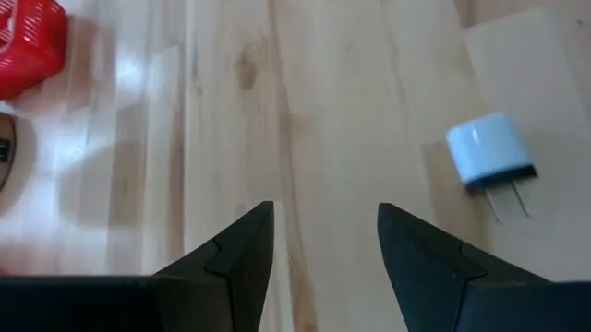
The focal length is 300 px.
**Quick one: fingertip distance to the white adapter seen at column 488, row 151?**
About 9.3 cm.

